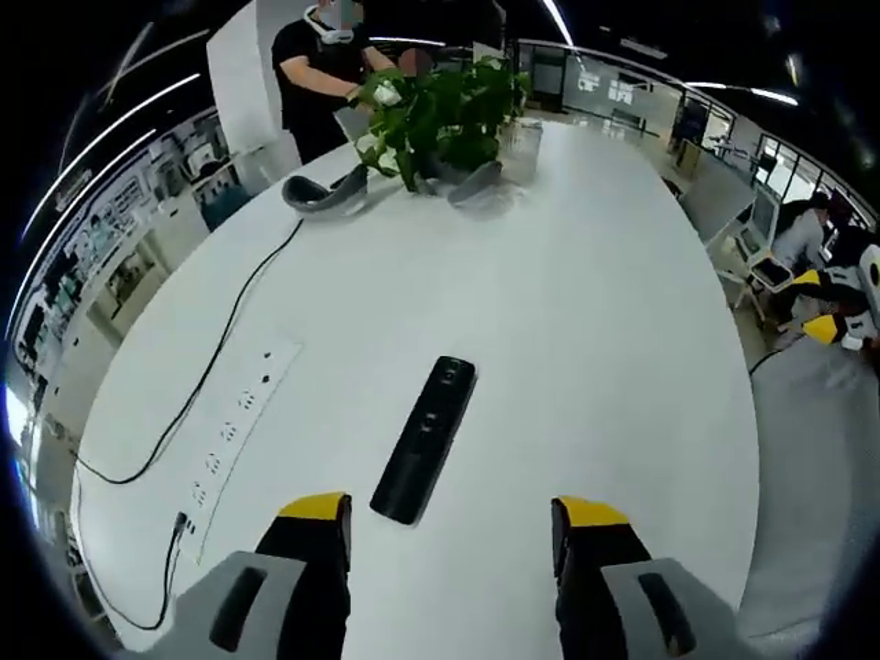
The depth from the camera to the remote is 226 mm.
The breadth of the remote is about 40 mm.
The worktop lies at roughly 305 mm from the camera.
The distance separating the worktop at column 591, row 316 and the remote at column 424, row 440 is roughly 227 mm.
